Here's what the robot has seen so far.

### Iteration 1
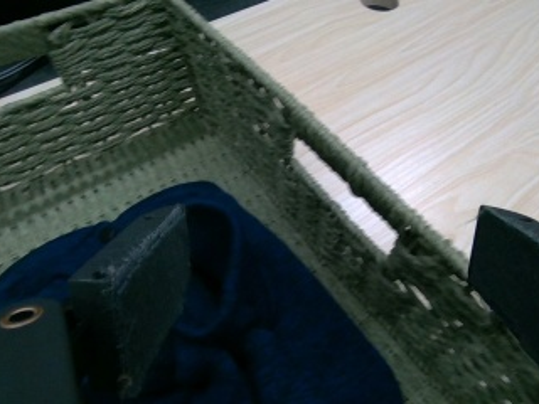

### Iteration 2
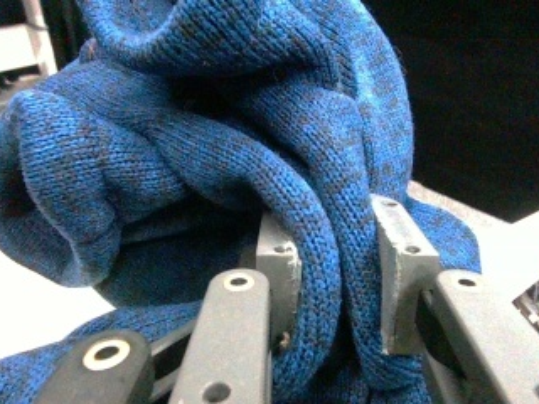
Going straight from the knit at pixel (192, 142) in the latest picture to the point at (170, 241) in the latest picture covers 5 cm.
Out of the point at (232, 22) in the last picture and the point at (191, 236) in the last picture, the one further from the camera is the point at (191, 236) in the last picture.
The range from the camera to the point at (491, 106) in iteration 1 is 35 cm.
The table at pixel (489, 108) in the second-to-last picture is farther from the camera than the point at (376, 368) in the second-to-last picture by 15 cm.
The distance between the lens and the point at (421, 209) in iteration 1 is 28 cm.
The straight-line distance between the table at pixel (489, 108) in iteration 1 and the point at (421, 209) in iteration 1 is 15 cm.
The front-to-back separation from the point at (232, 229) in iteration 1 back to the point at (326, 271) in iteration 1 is 6 cm.
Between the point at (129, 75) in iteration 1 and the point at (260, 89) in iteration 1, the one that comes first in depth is the point at (260, 89) in iteration 1.
